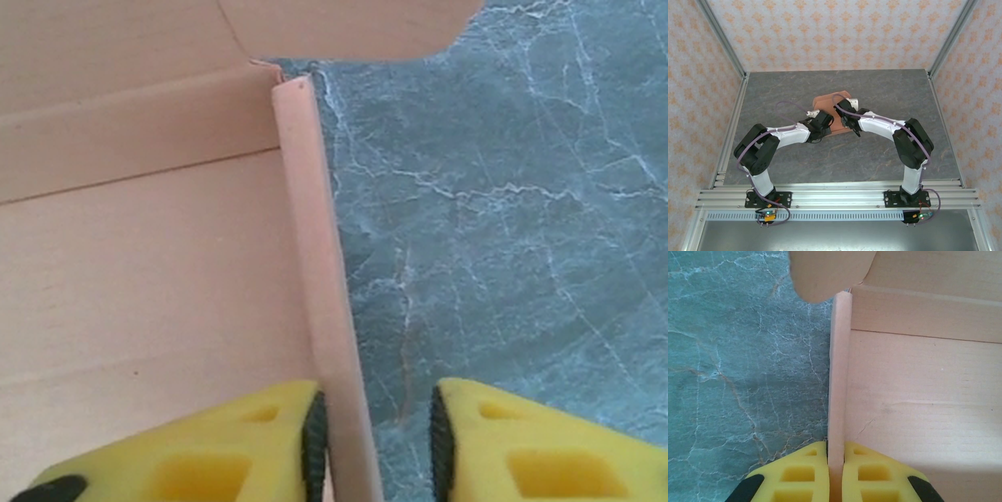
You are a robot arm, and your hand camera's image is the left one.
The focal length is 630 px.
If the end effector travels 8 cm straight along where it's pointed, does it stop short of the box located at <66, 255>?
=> No
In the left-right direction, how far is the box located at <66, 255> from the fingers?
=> Maybe 0.075 m left.
